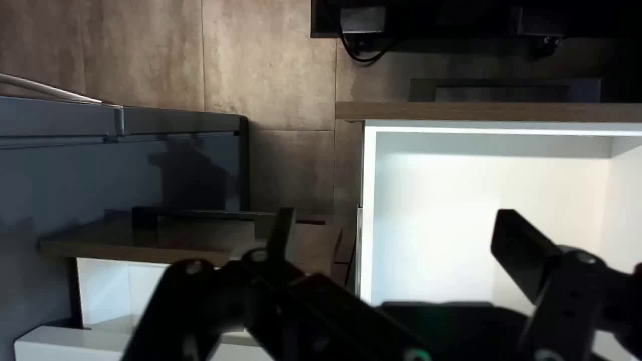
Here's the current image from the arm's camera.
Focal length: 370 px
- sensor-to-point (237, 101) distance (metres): 1.260
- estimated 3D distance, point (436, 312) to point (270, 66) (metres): 1.226
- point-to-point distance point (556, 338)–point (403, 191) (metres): 0.436
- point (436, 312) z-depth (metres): 0.094
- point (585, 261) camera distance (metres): 0.112
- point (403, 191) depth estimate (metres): 0.505
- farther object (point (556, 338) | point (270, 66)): point (270, 66)
